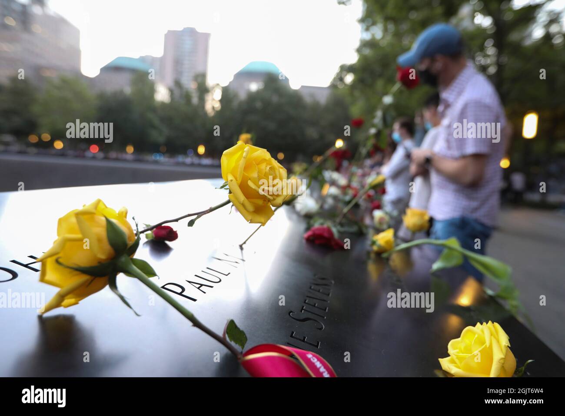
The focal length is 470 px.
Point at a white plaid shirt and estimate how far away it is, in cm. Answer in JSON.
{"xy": [452, 145], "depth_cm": 173.1}
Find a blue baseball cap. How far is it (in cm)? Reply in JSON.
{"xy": [433, 44], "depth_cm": 184.0}
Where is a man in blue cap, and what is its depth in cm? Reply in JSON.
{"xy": [460, 141], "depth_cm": 169.0}
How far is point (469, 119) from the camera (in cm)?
168.6
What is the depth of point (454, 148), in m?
1.718
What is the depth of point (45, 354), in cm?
72.4
